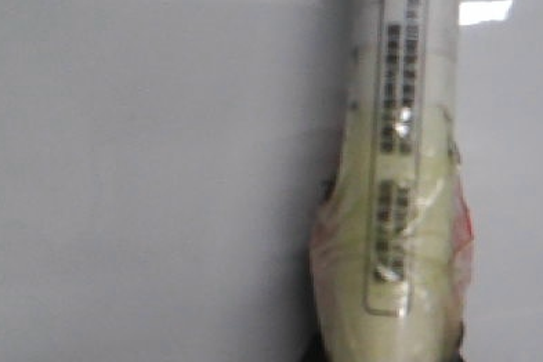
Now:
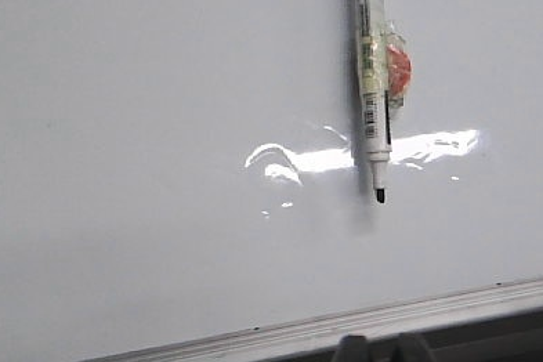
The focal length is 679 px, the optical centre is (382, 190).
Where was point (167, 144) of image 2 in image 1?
out of view
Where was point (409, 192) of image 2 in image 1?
out of view
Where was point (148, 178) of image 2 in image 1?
out of view
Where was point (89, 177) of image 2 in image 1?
out of view
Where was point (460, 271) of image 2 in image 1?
out of view
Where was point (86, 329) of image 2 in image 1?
out of view
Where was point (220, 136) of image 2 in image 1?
out of view
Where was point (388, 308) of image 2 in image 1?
out of view
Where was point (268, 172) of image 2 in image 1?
out of view
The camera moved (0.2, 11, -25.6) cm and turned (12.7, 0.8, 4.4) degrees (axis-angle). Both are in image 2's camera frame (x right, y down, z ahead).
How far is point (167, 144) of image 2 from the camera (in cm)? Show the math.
Match in image 1: out of view, so can't triangulate
Depth ≈ 34.6 cm
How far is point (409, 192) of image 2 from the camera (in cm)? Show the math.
Match in image 1: out of view, so can't triangulate
Depth ≈ 37.2 cm
